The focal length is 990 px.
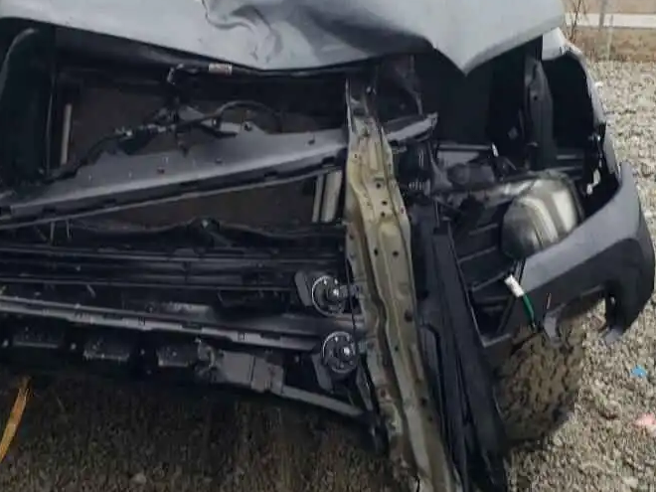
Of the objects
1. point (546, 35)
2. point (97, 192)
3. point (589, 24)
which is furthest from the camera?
point (589, 24)

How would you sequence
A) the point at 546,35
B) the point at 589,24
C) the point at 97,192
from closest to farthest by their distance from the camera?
1. the point at 97,192
2. the point at 546,35
3. the point at 589,24

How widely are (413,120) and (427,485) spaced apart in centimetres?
78

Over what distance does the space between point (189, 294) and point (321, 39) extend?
0.61 metres

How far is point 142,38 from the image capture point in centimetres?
203

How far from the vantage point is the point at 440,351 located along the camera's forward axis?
2.05 metres

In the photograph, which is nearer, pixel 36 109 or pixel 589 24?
pixel 36 109

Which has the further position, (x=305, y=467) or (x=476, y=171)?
(x=305, y=467)

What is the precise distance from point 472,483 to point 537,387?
74cm

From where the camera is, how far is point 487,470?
2.05m

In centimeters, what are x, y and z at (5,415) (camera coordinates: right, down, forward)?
(-102, 54, 304)

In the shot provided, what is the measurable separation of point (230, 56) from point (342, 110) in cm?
33

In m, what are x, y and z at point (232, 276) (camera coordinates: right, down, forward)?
(-0.20, 0.07, 2.08)

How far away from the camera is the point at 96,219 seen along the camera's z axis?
84.9 inches

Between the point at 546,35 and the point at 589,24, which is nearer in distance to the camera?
the point at 546,35

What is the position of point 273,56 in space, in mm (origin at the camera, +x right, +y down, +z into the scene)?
(-114, -400, 2066)

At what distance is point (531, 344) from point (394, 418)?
723 mm

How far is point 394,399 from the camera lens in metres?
2.06

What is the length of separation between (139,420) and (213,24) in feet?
4.68

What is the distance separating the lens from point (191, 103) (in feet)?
7.31

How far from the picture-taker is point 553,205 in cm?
231

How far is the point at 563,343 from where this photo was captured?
274cm

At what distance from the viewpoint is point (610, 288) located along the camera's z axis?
2.33 metres
